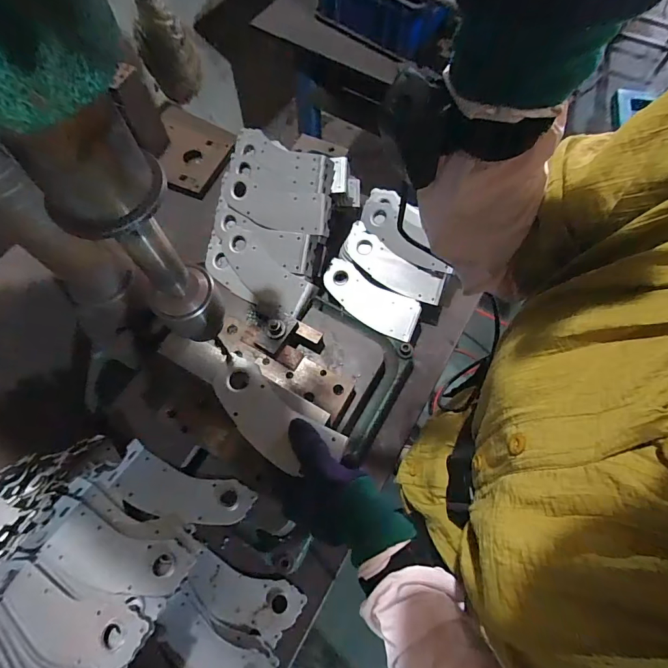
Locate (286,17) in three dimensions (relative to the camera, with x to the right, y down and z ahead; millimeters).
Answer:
(-117, -782, 982)

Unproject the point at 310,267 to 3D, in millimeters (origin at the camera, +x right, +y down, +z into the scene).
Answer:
(-36, -103, 616)

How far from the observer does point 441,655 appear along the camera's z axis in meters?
0.30

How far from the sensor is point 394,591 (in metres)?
0.32

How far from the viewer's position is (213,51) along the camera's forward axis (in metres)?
1.37

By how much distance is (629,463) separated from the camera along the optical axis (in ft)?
0.63

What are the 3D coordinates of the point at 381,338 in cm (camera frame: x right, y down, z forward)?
(7.5, 0.8, 62.6)

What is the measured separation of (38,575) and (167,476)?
157 mm

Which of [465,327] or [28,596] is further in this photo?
[465,327]

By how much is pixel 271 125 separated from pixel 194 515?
170.8 cm

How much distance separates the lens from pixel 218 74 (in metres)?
1.45

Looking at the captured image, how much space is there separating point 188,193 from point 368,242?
386 millimetres

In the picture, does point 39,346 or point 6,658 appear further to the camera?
point 39,346

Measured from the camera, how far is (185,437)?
52.7 centimetres

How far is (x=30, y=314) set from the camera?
0.65 m

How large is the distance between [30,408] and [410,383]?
0.61m

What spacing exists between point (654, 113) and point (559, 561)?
0.26m

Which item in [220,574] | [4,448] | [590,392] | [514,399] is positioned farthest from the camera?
[4,448]

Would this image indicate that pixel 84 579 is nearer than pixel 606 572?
No

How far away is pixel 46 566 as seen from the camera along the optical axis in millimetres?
442

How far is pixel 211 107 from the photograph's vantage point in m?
1.53

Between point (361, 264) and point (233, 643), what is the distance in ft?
1.84

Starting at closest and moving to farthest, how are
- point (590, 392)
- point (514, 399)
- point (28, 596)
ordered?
point (590, 392) < point (514, 399) < point (28, 596)
